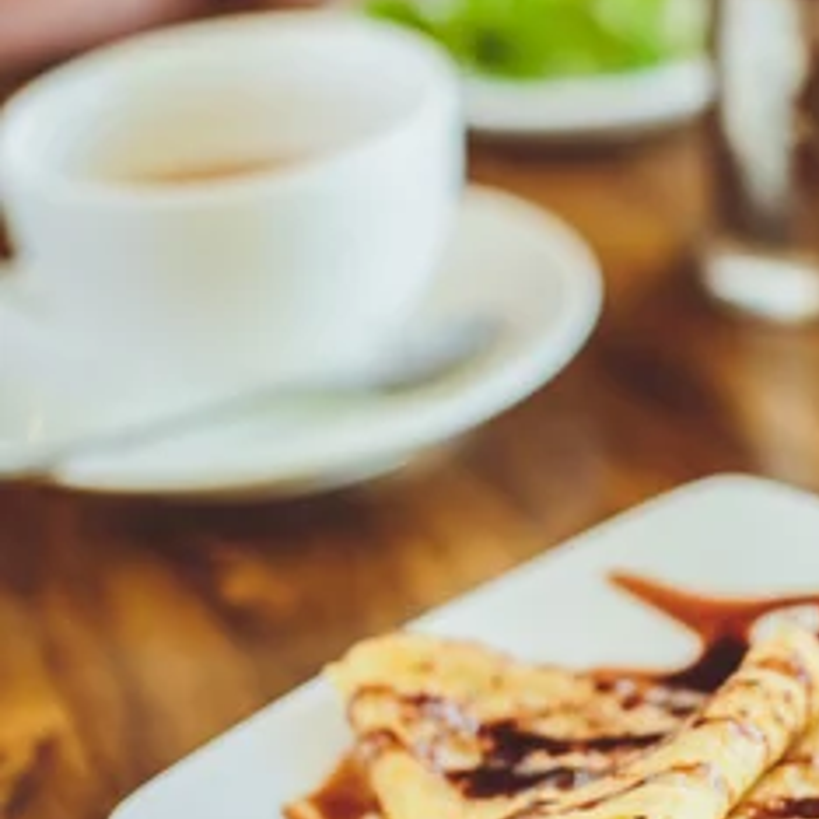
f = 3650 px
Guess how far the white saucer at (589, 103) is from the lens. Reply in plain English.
It's 1084 mm away.
